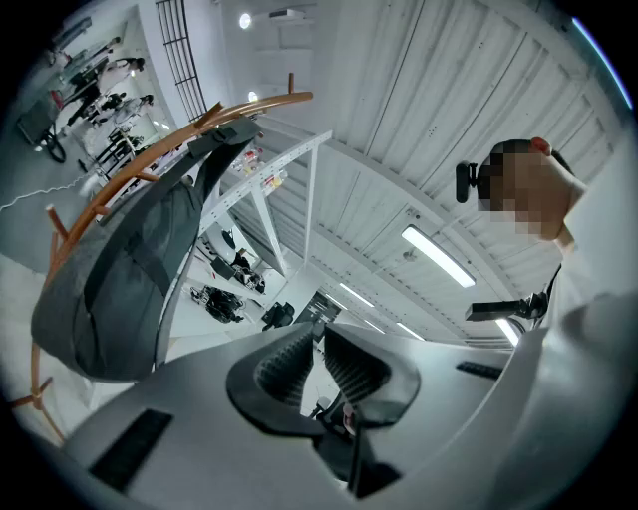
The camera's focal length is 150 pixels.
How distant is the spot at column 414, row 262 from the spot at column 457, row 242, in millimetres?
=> 1117 millimetres
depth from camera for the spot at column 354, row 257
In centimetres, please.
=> 336.0 centimetres
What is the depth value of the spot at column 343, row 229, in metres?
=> 3.112 metres
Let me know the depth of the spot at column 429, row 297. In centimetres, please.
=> 297.0 centimetres
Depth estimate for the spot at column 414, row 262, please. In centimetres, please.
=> 249.7 centimetres
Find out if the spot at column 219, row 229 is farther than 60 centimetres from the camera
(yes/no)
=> Yes
